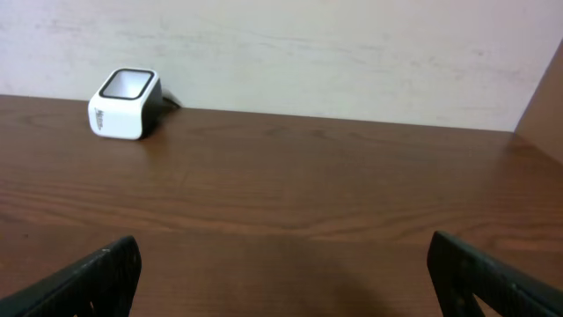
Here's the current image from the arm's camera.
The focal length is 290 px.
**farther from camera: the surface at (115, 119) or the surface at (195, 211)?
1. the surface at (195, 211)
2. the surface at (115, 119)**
2

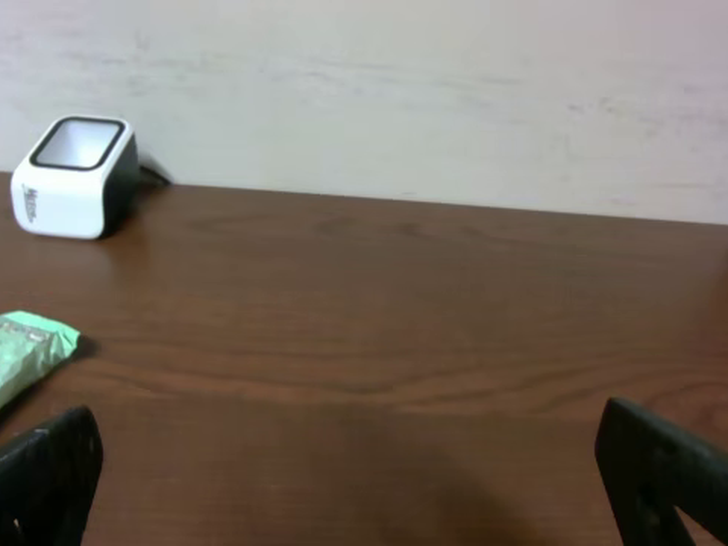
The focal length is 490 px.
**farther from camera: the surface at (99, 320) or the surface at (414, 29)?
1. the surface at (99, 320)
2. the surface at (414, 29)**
2

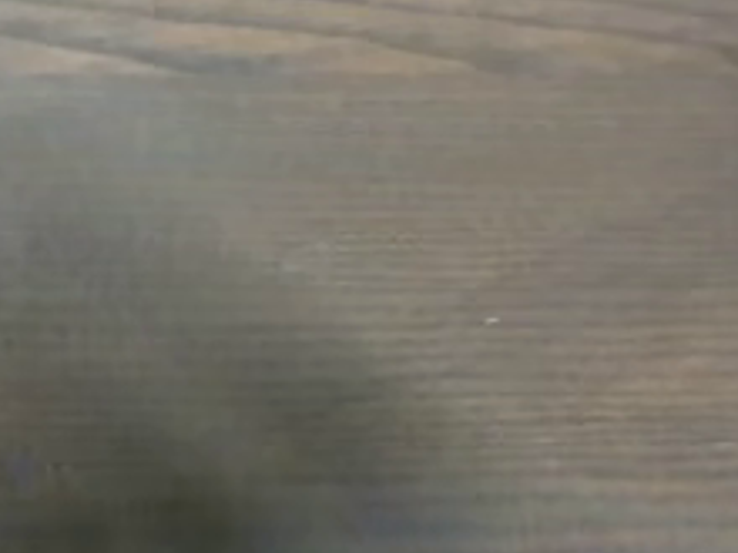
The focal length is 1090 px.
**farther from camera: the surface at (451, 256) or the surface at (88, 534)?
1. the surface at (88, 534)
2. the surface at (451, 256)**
2

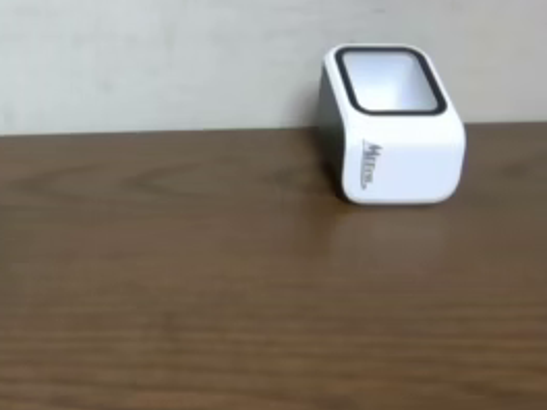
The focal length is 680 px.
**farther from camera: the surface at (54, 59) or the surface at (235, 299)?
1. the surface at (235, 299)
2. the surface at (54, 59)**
2

